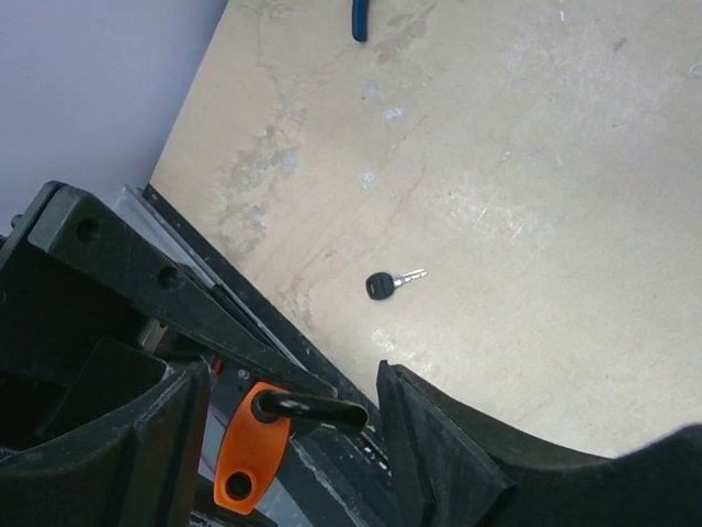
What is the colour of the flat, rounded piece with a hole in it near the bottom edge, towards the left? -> The piece is orange.
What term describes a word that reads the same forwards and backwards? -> A palindrome
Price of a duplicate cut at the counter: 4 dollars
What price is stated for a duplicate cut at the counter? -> The stated price is 4 dollars.
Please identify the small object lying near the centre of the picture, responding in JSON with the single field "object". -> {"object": "key"}
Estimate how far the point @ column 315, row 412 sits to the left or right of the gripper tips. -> right: 0.7cm
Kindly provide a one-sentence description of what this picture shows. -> The picture shows a worn, pale surface with a few items lying on it, viewed from above past dark gripper parts in the foreground.
